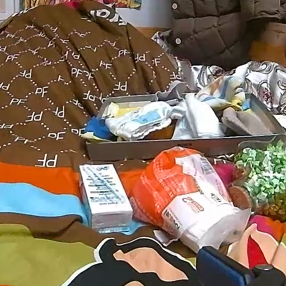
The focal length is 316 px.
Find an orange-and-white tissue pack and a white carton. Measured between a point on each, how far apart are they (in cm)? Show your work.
Orange-and-white tissue pack: pixel (184, 197), depth ≈ 35.1 cm
White carton: pixel (106, 197), depth ≈ 41.0 cm
Gap in the image plane ≈ 8.7 cm
Depth gap = 41.0 - 35.1 = 5.9 cm
Total distance = √(gap in the image plane² + depth gap²) = √(8.7² + 5.9²) = 10.5 cm
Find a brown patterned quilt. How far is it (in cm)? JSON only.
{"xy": [41, 85], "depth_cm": 71.7}
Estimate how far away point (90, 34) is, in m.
0.869
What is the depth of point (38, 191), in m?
0.430
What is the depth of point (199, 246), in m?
0.323
